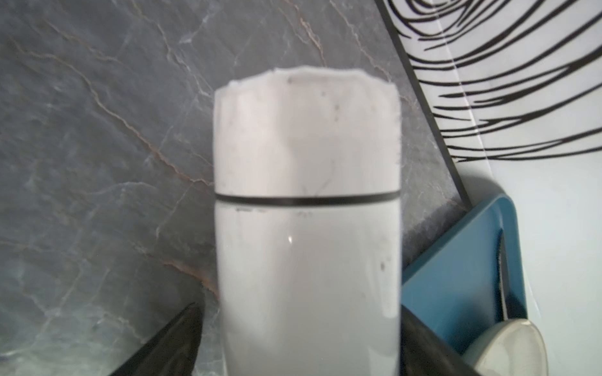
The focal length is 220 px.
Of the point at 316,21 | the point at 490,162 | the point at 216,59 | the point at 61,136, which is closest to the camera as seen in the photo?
the point at 61,136

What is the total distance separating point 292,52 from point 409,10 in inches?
4.52

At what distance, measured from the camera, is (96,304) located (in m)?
0.079

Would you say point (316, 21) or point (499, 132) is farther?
point (499, 132)

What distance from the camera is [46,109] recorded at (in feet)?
0.231

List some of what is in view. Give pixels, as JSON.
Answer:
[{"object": "thermos", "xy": [306, 227]}]

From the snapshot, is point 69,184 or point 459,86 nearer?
point 69,184

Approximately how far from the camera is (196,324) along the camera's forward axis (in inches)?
3.15

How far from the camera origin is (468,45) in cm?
15.7

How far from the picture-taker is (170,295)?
90 mm

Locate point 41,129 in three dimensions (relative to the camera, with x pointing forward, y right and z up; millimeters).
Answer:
(70, -87, 18)

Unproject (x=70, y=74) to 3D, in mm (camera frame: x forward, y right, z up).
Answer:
(73, -80, 37)

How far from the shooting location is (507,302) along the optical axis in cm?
23.0

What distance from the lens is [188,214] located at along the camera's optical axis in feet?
0.301

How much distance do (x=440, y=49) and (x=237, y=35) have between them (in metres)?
0.157

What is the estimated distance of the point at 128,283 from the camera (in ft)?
0.273

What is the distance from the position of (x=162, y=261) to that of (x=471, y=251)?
0.233 m

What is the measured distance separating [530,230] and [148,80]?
1.087 ft
